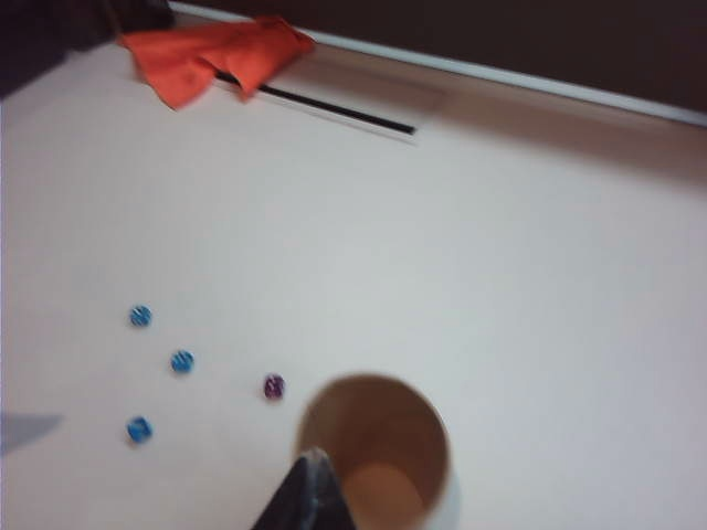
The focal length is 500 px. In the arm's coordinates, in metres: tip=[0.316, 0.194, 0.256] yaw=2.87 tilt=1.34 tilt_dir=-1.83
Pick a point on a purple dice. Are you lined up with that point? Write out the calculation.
Purple dice: at (274, 387)
Where the gripper would land if it went straight down: below the picture
Error right in the picture ≈ -0.067 m
Error up in the picture ≈ 0.145 m
Picture right, in the arm's axes = (cos(yaw), sin(yaw)) = (cos(2.87), sin(2.87)) = (-0.963, 0.268)
Picture up, in the arm's axes = (-sin(yaw), cos(yaw)) = (-0.268, -0.963)
Move = error right · picture right + error up · picture up = -0.067 · (-0.963, 0.268) + 0.145 · (-0.268, -0.963) = (0.026, -0.158) m
Target = tip + move = (0.316, 0.194) + (0.026, -0.158) = (0.342, 0.036) m
Length of the move = √(0.026² + (-0.158)²) = 0.160 m
Lined up (within 0.02 m)? 0.160 ≥ 0.02, so no
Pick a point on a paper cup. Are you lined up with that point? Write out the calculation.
Paper cup: at (387, 443)
Where the gripper would land if it went straight down: below the picture
Error right in the picture ≈ 0.010 m
Error up in the picture ≈ 0.093 m
Picture right, in the arm's axes = (cos(yaw), sin(yaw)) = (cos(2.87), sin(2.87)) = (-0.963, 0.268)
Picture up, in the arm's axes = (-sin(yaw), cos(yaw)) = (-0.268, -0.963)
Move = error right · picture right + error up · picture up = 0.010 · (-0.963, 0.268) + 0.093 · (-0.268, -0.963) = (-0.035, -0.087) m
Target = tip + move = (0.316, 0.194) + (-0.035, -0.087) = (0.281, 0.107) m
Length of the move = √((-0.035)² + (-0.087)²) = 0.094 m
Lined up (within 0.02 m)? 0.094 ≥ 0.02, so no
